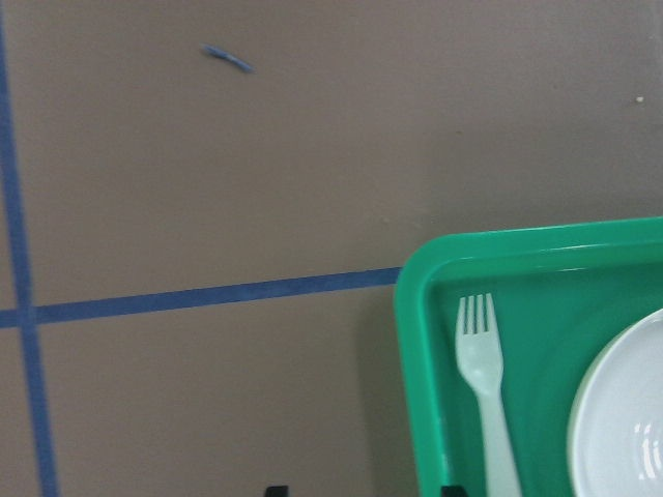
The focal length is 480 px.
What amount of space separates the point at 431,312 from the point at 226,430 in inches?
5.31

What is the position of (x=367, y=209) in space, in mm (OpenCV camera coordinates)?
(21, -24, 283)

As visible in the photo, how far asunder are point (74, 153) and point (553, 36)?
0.29 meters

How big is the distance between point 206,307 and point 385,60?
0.588ft

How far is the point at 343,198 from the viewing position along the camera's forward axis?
0.28 m

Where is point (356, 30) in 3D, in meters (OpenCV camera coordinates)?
(0.015, -0.131, 0.286)

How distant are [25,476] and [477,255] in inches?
10.79

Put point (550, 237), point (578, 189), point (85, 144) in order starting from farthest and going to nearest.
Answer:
point (578, 189), point (85, 144), point (550, 237)

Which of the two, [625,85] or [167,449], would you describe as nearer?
[167,449]

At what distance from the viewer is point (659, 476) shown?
0.903ft

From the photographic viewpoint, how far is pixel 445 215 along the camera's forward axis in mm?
286

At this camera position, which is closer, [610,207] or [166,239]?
[166,239]

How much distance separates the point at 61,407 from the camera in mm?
266

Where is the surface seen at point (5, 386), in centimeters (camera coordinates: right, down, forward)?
(-18.0, 7.5, 26.5)

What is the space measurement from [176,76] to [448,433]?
0.850ft

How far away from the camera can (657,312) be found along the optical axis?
27.0cm

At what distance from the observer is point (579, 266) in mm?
288

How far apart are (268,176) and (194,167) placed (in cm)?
4.3

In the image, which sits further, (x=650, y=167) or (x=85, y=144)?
(x=650, y=167)

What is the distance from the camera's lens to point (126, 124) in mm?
275

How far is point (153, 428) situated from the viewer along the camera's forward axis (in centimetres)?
26.9

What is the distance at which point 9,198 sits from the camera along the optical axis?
0.884ft

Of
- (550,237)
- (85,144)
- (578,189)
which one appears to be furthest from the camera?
(578,189)
